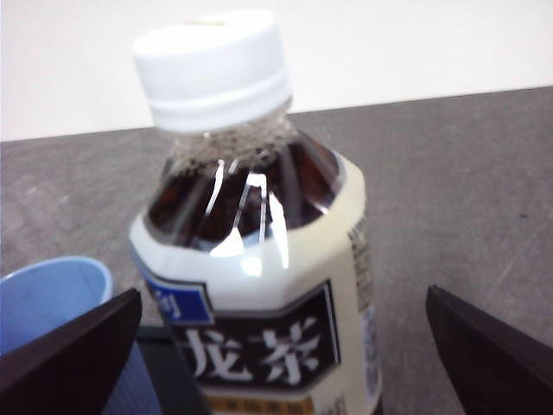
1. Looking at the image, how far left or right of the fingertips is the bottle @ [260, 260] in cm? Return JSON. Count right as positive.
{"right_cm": -0.6}
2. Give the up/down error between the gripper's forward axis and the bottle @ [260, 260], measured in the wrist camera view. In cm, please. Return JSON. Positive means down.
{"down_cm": -3.1}
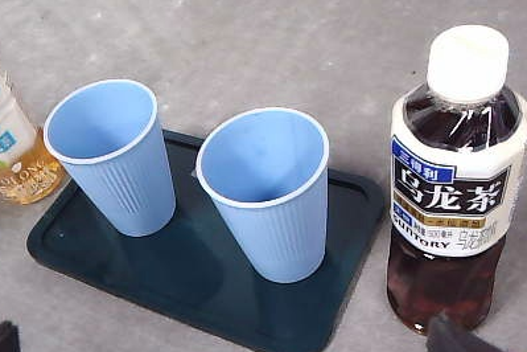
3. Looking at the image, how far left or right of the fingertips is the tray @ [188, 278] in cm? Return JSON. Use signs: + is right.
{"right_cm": -2.6}
